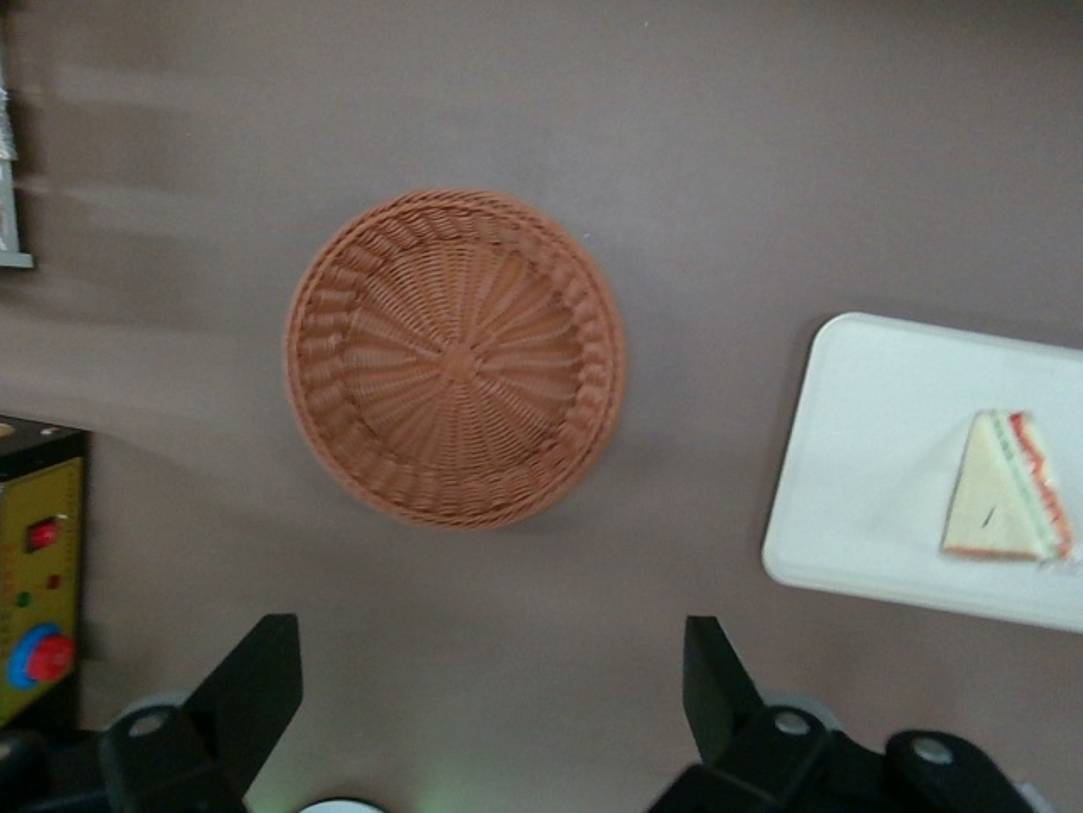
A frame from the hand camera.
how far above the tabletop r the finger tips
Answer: approx. 463 mm
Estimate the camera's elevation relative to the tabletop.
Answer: approx. 613 mm
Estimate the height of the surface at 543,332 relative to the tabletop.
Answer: approx. 16 mm
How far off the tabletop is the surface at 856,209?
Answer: approx. 0 mm
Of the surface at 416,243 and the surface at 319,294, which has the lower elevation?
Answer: the surface at 416,243
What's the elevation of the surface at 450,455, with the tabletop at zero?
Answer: approx. 16 mm
